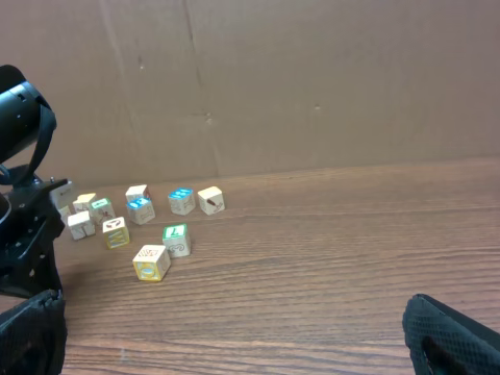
Does the yellow cube near (152, 261) lie left or right of the jaws?
Left.
How far from the camera would you say the yellow cube near (152, 261) is?
38.9 cm.
